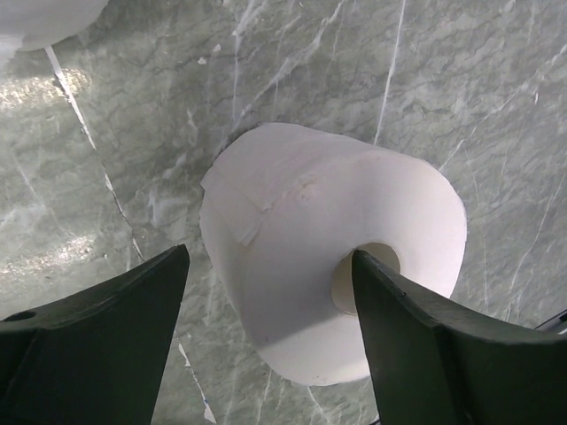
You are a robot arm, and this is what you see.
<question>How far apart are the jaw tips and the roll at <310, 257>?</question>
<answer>It's 0.024 meters.</answer>
